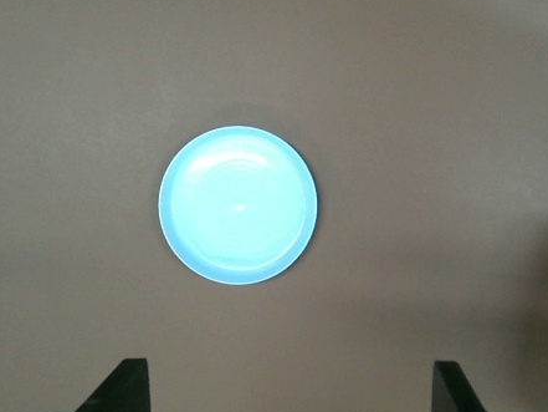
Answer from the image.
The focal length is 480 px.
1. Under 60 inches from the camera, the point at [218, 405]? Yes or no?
yes
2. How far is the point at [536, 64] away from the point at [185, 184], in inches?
17.6 inches
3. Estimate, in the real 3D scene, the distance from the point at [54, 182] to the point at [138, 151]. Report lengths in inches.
4.3 inches
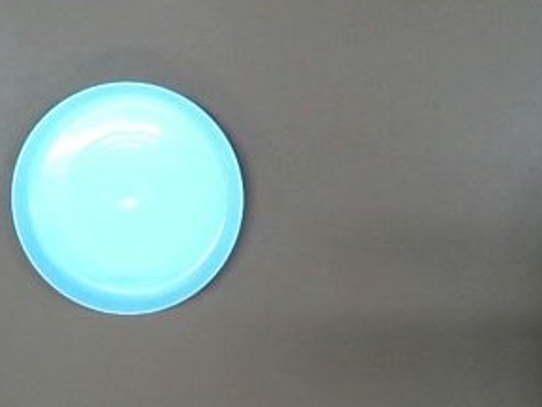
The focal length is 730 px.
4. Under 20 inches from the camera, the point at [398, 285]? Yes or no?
no
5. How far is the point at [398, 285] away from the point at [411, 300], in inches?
0.7 inches
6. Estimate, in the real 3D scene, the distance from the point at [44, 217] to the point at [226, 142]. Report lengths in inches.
6.3 inches
